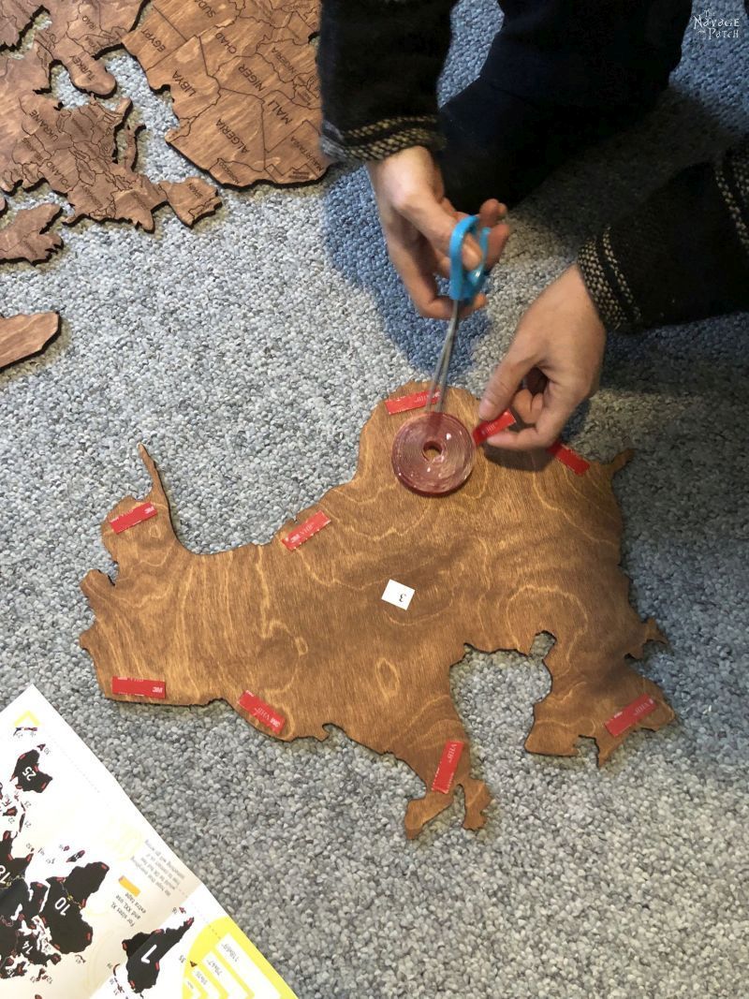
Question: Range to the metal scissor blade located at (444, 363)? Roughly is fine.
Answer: about 0.95 m

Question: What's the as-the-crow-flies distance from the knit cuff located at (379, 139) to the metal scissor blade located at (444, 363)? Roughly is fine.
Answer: about 0.19 m

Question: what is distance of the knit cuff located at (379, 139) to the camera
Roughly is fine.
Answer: about 0.85 m

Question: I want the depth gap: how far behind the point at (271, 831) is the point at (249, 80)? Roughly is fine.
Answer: about 0.18 m

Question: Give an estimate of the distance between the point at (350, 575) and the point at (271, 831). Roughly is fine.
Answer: about 0.23 m

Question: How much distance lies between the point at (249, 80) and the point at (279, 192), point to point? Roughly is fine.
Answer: about 0.12 m

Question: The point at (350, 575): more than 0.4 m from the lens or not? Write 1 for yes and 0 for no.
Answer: 1

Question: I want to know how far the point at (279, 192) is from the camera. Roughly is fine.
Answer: about 1.13 m

